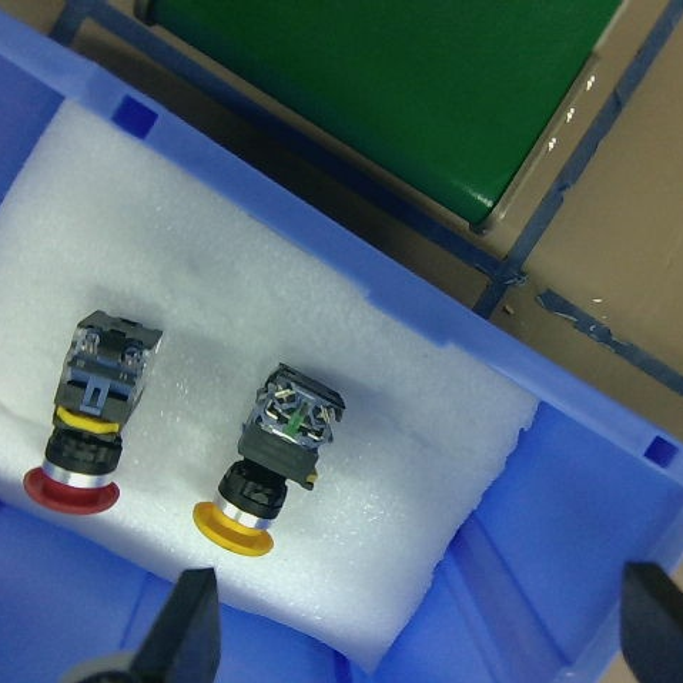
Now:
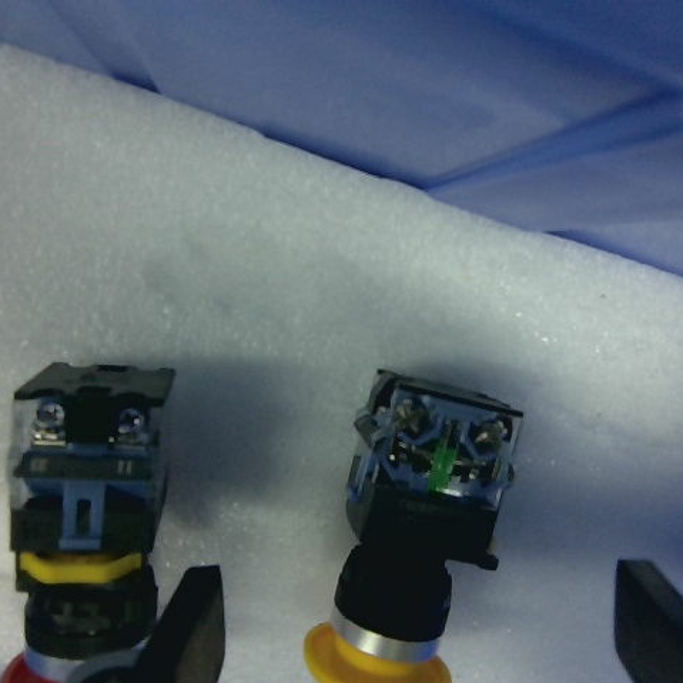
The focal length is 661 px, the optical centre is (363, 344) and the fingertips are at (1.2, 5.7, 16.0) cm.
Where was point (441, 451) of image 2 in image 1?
[295, 415]
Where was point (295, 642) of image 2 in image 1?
[190, 507]
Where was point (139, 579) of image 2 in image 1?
[114, 437]
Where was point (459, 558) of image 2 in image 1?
[293, 478]
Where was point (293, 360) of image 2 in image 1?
[232, 344]
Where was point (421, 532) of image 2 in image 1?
[273, 457]
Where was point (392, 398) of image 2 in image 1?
[276, 379]
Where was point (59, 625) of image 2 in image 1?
[66, 451]
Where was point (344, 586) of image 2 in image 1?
[225, 480]
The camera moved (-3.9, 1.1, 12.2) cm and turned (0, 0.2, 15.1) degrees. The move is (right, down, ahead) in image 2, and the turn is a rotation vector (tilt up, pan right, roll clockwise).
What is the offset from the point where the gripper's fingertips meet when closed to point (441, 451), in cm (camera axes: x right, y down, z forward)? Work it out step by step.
In image 1: (295, 415)
Lens distortion: small
Corrected for the turn = (295, 415) rotated by (0, -0.2, -15.1) degrees = (314, 431)
Parallax in x = 314 - 441 = -127 px
Pixels from centre = 314 - 363 = -49 px
Depth = (focal length × move right - pixels from centre × move ahead) / parallax = (661 × (-3.9) - (-49) × 12.2) / (-127) = (-2577.9 - (-597.8)) / (-127) = -1980.1 / (-127) = 15.6 cm
Right of the camera = (x - centre x) × depth / focal length = (441 - 363) × 15.6 / 661 = 1.8 cm
Down from the camera = (y - centre y) × depth / focal length = (451 - 344) × 15.6 / 661 = 2.5 cm
Offset = (right, down, depth) - fingertips = (1.8, 2.5, 15.6) - (1.2, 5.7, 16.0) = (0.6, -3.2, -0.4) cm
Between the fingers? no
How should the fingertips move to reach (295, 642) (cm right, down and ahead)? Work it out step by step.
In image 1: (190, 507)
Lens distortion: small
Corrected for the turn = (190, 507) rotated by (0, -0.2, -15.1) degrees = (236, 547)
Parallax in y = 547 - 642 = -95 px
Pixels from centre = 547 - 344 = 203 px
Depth = (focal length × move down - pixels from centre × move ahead) / parallax = (661 × 1.1 - 203 × 12.2) / (-95) = (727.1 - 2476.6) / (-95) = -1749.5 / (-95) = 18.4 cm
Right of the camera = (x - centre x) × depth / focal length = (295 - 363) × 18.4 / 661 = -1.9 cm
Down from the camera = (y - centre y) × depth / focal length = (642 - 344) × 18.4 / 661 = 8.3 cm
Offset = (right, down, depth) - fingertips = (-1.9, 8.3, 18.4) - (1.2, 5.7, 16.0) = (-3.1, 2.6, 2.4) cm
Between the fingers? no
